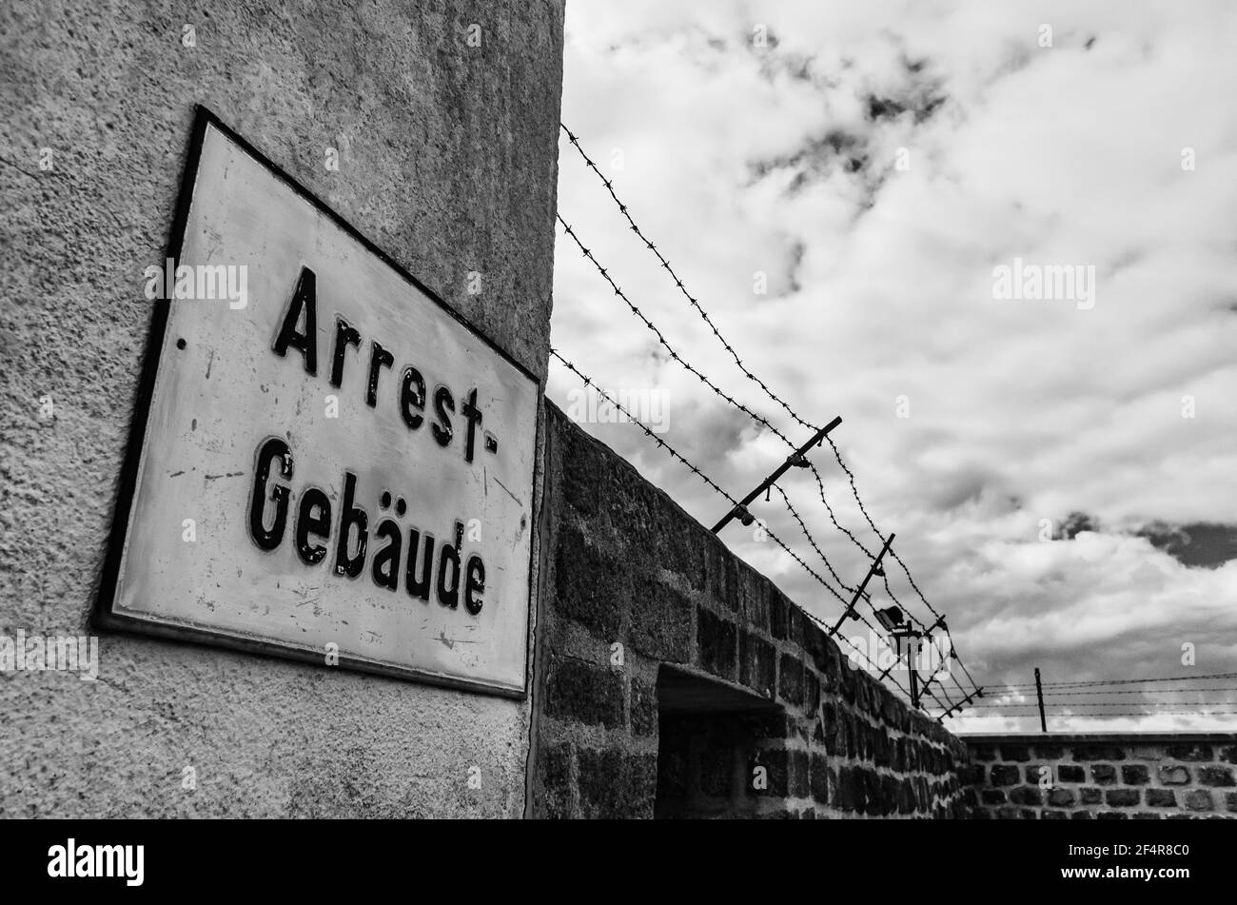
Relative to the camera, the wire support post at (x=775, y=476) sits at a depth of 464 cm.
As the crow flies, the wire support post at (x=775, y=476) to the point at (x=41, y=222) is 350 cm.
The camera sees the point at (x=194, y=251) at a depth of 151 cm.
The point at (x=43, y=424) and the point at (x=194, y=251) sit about 28 cm from each other.
